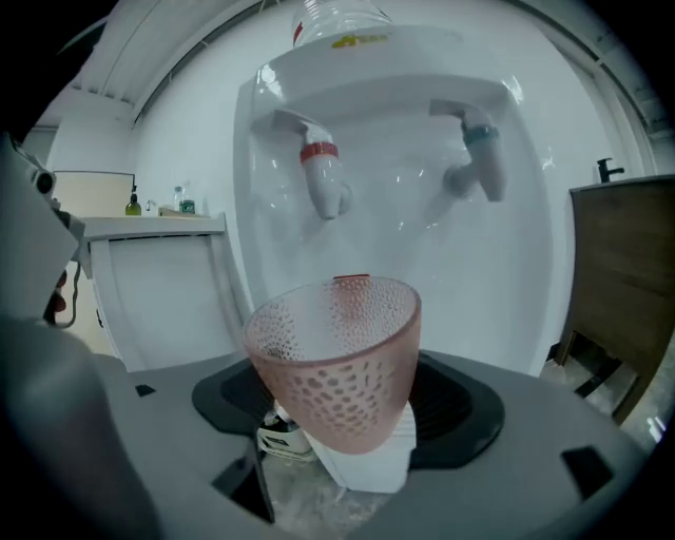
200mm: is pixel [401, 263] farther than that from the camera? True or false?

False.

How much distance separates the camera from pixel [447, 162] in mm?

100

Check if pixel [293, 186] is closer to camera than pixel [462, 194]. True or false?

False.

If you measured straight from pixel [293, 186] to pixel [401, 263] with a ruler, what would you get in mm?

116

